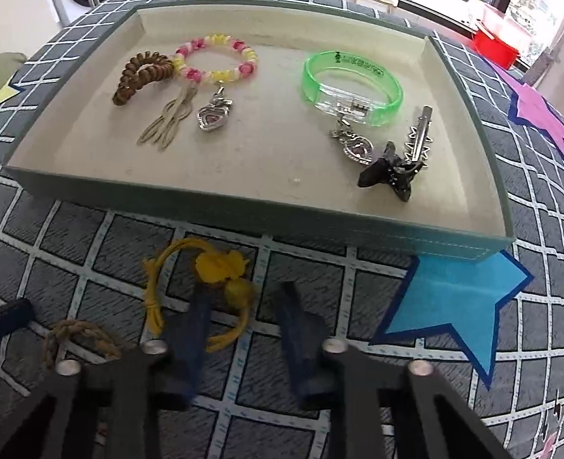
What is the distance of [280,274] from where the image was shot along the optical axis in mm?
136

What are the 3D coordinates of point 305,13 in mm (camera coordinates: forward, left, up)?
(209, -28, 193)

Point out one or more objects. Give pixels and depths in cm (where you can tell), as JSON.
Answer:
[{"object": "pink-yellow bead bracelet", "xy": [217, 59]}, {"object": "tray", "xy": [251, 206], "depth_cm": 11.6}, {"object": "blue paper star", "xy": [449, 303], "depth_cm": 13.7}, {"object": "yellow hair tie", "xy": [222, 270]}, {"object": "brown coil tie", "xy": [142, 78]}, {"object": "green bangle", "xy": [352, 85]}]

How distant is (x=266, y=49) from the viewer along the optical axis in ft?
0.694

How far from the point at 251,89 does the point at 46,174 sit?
14.2 cm

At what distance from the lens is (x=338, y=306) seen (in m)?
0.132

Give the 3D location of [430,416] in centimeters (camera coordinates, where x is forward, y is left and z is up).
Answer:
(5.4, -3.8, -4.6)

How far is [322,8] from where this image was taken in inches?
8.14

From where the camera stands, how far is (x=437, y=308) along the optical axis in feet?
0.445

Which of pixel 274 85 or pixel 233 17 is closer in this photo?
pixel 274 85

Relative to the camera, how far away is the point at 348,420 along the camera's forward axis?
55mm

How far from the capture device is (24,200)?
0.136m

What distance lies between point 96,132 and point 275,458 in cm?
21.6

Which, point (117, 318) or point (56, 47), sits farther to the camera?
point (56, 47)

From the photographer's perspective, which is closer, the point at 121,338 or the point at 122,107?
the point at 121,338

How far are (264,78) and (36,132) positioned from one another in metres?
0.165

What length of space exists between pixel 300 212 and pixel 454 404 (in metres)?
0.088

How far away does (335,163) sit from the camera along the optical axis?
16.4cm
